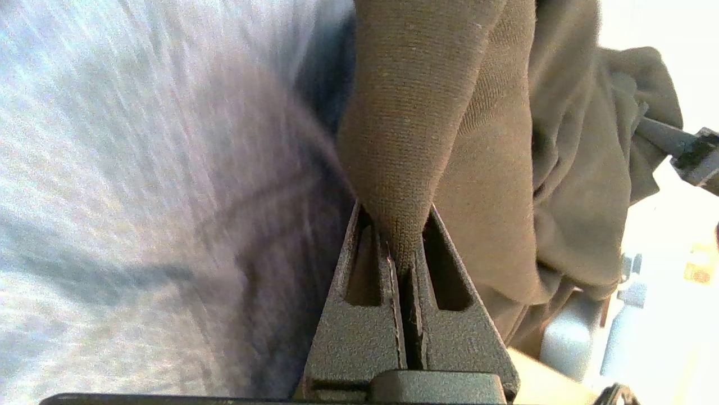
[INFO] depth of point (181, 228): 15 centimetres
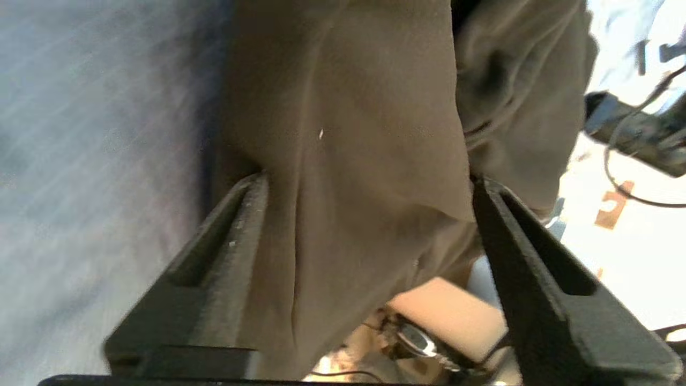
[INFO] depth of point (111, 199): 13 centimetres
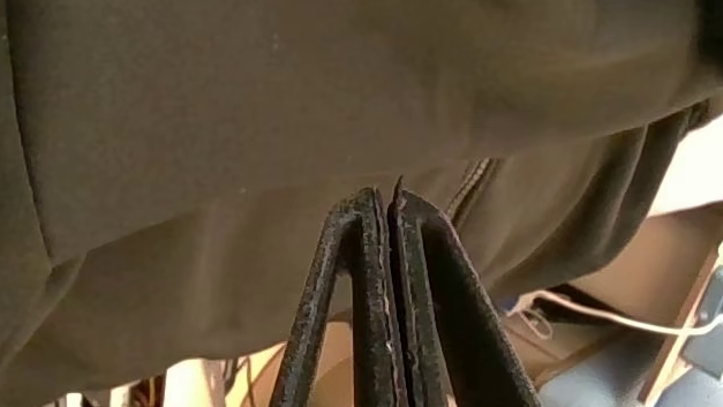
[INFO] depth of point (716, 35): 30 centimetres
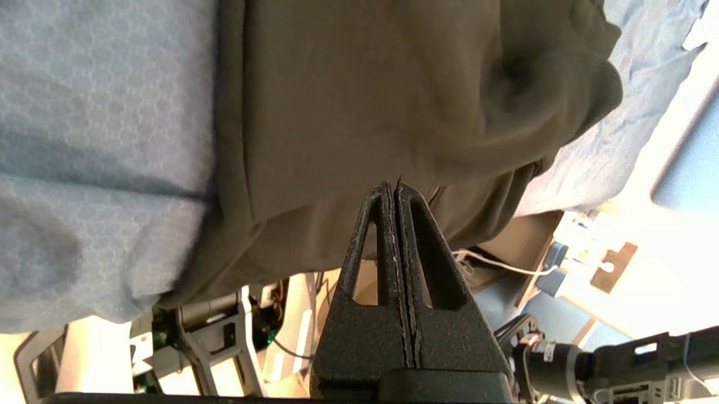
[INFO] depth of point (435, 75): 24 centimetres
